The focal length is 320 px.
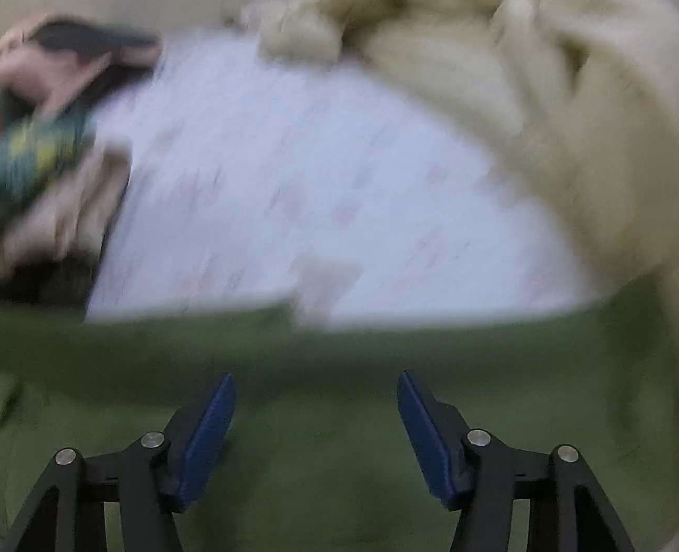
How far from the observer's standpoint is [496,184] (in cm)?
31.2

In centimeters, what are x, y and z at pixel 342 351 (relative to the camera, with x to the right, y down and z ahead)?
(0.2, 4.4, 18.7)

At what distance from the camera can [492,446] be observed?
70mm

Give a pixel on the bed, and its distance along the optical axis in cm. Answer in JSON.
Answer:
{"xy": [305, 166], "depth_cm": 32.4}

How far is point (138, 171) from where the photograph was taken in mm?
334

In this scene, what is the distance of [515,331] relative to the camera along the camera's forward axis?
0.670 feet

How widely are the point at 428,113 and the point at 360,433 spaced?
417 millimetres

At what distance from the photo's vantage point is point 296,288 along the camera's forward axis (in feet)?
0.78

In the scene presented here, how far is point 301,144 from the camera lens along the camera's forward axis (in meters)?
0.35

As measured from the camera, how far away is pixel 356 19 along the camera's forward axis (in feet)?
1.74

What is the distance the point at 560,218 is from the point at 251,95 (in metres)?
0.47

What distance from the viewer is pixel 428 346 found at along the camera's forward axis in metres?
0.20

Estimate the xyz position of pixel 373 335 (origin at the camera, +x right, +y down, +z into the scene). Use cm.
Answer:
(2.1, 3.6, 19.5)

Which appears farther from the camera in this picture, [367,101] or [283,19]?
[283,19]

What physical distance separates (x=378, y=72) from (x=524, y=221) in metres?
0.41

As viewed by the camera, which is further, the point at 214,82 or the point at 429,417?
the point at 214,82

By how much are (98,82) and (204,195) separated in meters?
0.57

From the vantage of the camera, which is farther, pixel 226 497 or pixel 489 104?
pixel 489 104
